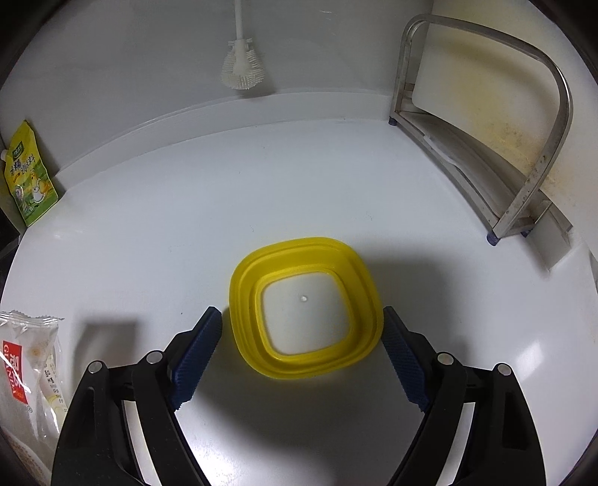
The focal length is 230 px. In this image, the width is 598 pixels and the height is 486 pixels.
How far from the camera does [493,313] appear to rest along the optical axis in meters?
0.115

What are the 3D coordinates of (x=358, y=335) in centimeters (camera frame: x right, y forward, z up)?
(3.1, 11.4, -4.2)

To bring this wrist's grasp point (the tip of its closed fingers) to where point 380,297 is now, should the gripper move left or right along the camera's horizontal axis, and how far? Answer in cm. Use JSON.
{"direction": "right", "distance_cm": 4.6}

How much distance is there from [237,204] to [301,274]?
80mm

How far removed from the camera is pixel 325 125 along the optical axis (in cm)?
25.0

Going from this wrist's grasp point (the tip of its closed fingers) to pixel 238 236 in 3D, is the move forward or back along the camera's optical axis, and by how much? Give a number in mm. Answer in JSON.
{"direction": "forward", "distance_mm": 24}

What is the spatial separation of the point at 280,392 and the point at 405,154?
0.246 meters

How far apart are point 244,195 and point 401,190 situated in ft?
0.437

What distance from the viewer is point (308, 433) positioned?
0.286ft

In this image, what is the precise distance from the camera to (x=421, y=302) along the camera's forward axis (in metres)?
0.125

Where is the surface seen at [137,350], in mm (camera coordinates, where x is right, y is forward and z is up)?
(-100, 107, -59)

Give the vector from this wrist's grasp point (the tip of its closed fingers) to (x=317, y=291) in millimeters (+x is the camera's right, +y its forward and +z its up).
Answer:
(9, 1, 16)

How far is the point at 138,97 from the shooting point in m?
0.178

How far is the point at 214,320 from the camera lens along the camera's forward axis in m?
0.108

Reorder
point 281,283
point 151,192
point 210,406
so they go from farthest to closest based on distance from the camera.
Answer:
point 151,192
point 281,283
point 210,406

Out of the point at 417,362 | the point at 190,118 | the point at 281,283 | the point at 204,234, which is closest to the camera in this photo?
the point at 417,362

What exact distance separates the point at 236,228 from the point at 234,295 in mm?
55

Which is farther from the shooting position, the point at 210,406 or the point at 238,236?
the point at 238,236

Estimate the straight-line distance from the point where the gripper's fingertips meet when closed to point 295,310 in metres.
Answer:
0.009

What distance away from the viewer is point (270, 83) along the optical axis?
8.47 inches

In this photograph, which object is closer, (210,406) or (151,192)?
(210,406)

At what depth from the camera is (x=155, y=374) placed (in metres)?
0.060

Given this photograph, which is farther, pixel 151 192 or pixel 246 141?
pixel 246 141

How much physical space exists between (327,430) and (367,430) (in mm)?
20

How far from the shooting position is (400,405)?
0.092 m

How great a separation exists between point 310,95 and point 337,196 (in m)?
0.160

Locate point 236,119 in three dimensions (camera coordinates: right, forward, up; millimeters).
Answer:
(-79, 241, 168)
